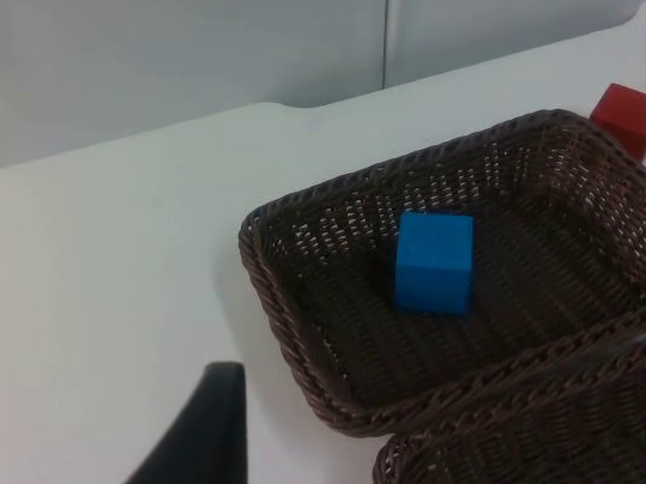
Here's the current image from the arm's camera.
Operator: Rotate this image 180 degrees: would the red cube at pixel (x=617, y=113) then appear lower than the blue cube at pixel (x=434, y=256)?
Robot: Yes.
Operator: If a gripper meant to grasp the leftmost of the red cube at pixel (x=617, y=113) or the blue cube at pixel (x=434, y=256) in the image slipped onto the other one, which did it end up grasping?
Robot: The red cube.
Operator: Scanning the image from left to right, is the blue cube at pixel (x=434, y=256) passed before the red cube at pixel (x=617, y=113)?
Robot: Yes.
